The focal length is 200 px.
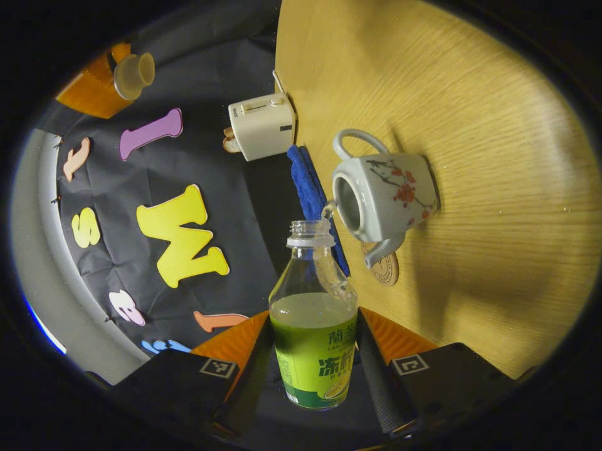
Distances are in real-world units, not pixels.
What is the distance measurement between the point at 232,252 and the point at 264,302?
0.723ft

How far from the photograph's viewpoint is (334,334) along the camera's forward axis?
0.09 m

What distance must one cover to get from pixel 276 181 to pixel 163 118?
21.59 inches

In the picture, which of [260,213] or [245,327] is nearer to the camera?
[245,327]

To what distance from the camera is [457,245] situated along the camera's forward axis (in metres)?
0.10

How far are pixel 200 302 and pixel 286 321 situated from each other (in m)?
0.68

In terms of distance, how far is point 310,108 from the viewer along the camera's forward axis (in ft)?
0.96

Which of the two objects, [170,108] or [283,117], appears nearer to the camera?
[283,117]

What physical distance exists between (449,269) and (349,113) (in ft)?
0.65

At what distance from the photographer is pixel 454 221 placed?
102 millimetres

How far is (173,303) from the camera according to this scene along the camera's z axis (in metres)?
0.60

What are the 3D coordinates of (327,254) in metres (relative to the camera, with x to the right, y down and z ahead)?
(0.014, 0.018, 0.105)

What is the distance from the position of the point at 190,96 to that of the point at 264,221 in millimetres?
625

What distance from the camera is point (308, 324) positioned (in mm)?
89

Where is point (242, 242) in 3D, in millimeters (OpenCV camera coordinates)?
(-179, 57, 589)

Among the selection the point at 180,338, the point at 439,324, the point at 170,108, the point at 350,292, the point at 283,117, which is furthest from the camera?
the point at 180,338

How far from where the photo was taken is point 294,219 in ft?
1.98

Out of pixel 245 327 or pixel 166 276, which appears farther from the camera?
pixel 166 276

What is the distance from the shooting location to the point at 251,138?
405 millimetres

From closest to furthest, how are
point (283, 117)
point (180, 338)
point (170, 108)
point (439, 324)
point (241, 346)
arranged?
point (241, 346)
point (439, 324)
point (283, 117)
point (170, 108)
point (180, 338)

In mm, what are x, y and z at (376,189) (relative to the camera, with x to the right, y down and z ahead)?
(38, -21, 95)

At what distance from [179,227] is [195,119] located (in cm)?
42.1

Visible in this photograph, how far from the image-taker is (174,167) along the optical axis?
53.7 centimetres
